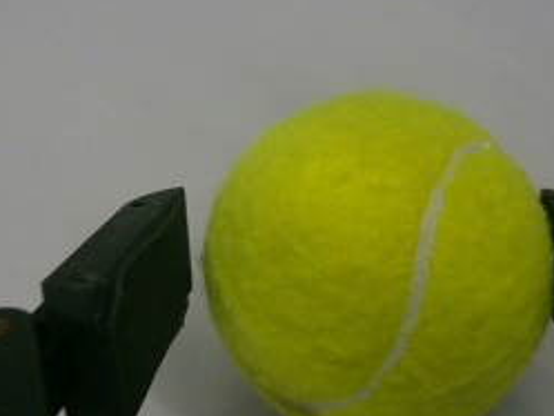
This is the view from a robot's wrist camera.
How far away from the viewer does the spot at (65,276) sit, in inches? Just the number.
2.6

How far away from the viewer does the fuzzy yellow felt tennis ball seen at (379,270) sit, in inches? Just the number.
2.3

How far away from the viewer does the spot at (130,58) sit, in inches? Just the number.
6.7

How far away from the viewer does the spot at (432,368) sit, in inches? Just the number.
2.4

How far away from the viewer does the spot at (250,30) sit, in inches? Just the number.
6.7

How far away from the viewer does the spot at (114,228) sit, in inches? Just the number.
3.1

